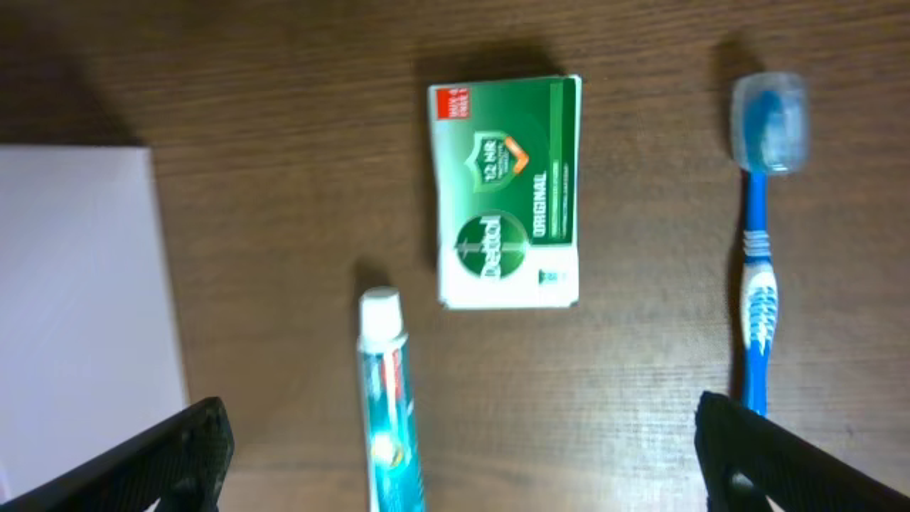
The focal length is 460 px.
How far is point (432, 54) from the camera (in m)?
0.195
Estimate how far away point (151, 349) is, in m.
0.217
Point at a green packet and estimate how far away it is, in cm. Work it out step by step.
Position in the image: (504, 123)
Edge pixels: (504, 81), (509, 308)
Size in the image = √((509 − 504)² + (308 − 81)²) = 227 px
True size ≈ 8.7 cm
Depth = focal length × true size / size in the image = 460 × 8.7 / 227 = 17.6 cm
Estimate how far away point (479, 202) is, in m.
0.178
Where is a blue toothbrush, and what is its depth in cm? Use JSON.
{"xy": [769, 120], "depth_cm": 16.9}
